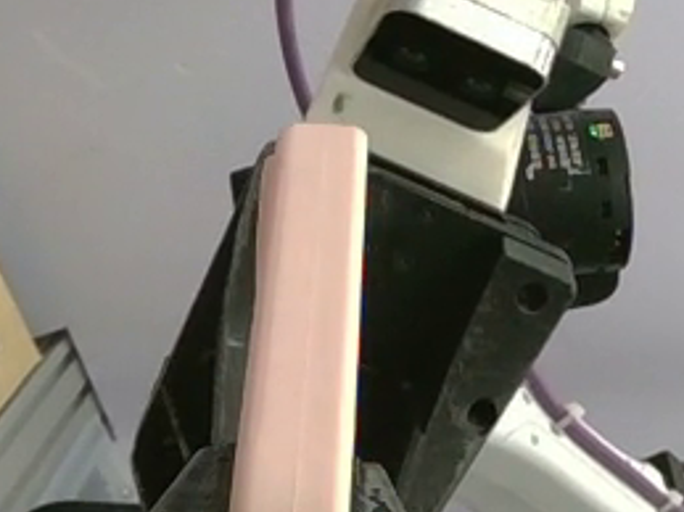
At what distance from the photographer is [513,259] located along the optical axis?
284 mm

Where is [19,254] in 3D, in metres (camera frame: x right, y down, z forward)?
(-0.245, -0.001, 0.866)

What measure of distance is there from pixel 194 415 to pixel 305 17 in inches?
20.40

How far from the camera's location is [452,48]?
10.74 inches

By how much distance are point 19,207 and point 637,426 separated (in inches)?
19.36

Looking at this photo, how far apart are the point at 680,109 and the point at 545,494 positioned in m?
0.371

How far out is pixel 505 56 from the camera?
26.8 cm

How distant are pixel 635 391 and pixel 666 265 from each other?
10.1 cm

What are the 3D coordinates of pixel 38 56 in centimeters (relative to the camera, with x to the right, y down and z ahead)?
(-21.4, -14.0, 80.4)

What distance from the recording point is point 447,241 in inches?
11.47

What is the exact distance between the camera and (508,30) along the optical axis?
26.7 cm

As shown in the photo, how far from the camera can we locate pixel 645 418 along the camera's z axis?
0.846 metres

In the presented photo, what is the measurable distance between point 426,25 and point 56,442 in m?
0.636

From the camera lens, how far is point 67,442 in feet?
2.776

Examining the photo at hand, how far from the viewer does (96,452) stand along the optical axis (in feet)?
2.901

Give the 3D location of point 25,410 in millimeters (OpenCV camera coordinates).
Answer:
(-223, 109, 799)

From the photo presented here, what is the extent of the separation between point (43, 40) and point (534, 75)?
1.953ft

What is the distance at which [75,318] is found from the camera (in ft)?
2.899
